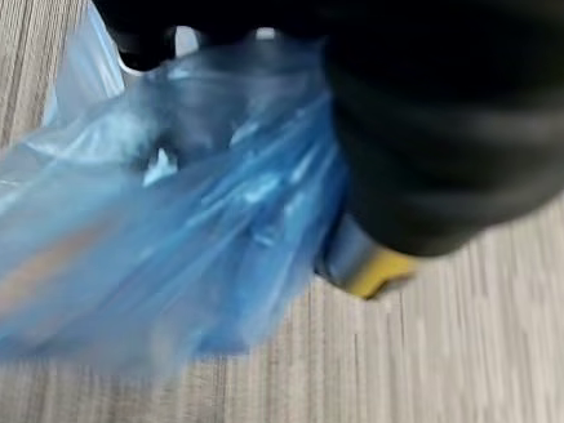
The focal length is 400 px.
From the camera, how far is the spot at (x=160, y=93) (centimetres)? It's roughly 11.2 centimetres from the lens.
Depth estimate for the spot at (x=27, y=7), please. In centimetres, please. The camera is 54.7 centimetres from the spot at (x=27, y=7).
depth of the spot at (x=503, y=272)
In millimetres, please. Approximately 1141 millimetres.
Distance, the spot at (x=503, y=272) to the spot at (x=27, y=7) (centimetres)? It comes to 122.8 centimetres.
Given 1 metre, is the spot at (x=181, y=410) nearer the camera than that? Yes
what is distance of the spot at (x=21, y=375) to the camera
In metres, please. 0.485 metres, roughly.
